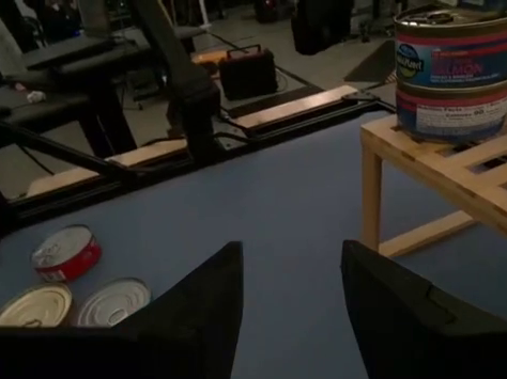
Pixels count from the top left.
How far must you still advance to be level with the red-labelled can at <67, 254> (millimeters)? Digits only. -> 303
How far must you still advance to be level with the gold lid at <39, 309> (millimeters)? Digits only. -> 206
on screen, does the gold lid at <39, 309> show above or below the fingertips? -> Below
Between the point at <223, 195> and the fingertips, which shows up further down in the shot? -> The fingertips
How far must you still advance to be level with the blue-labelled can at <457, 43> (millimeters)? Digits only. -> 146
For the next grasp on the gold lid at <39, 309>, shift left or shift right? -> left
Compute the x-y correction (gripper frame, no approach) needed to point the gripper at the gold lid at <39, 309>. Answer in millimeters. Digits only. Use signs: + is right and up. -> -247, -189
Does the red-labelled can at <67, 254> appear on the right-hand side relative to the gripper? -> Nope
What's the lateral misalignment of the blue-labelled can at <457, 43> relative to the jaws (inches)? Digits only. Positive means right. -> 4.5
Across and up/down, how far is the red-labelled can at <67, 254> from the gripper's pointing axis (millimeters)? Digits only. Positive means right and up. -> -264, -179
